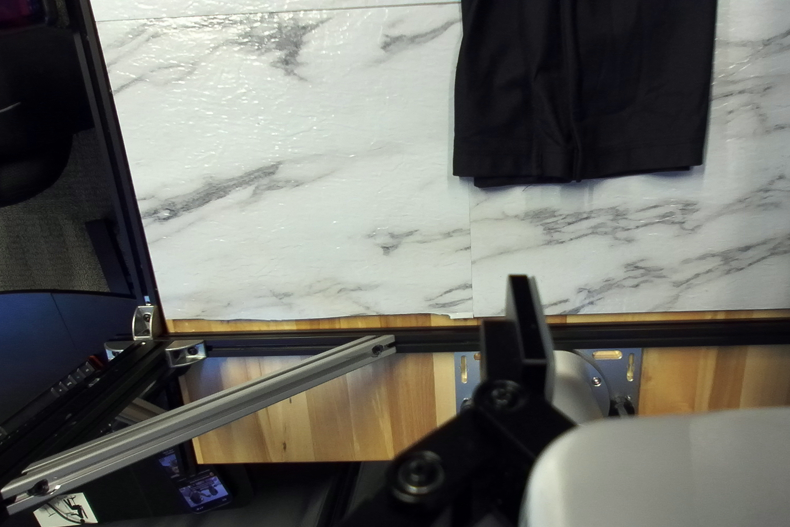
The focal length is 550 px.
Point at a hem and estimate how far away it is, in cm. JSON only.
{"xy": [586, 169], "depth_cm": 48.1}
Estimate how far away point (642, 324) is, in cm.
54.0
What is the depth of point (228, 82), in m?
0.476
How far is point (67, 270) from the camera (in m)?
1.507
